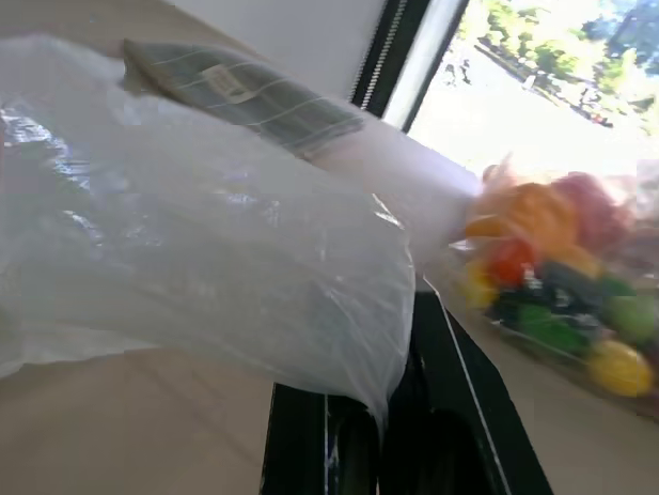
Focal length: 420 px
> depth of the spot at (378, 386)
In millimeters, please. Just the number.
61
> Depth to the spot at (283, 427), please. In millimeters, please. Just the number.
56
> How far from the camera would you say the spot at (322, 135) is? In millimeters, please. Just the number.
358
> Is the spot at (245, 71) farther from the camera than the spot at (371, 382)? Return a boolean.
true
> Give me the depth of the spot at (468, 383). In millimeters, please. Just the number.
62
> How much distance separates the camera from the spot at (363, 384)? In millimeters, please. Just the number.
61
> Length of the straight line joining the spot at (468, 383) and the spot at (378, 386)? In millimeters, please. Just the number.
13
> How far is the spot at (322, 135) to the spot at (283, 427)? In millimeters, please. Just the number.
325
